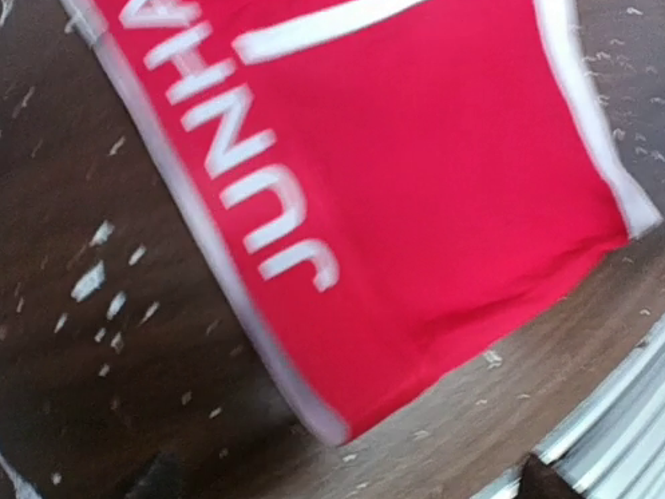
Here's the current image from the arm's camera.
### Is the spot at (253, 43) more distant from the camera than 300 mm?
No

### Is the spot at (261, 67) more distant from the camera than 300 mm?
No

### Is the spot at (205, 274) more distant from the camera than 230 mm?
No

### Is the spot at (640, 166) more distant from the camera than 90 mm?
Yes

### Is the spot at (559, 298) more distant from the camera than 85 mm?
Yes

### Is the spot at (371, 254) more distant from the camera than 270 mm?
No

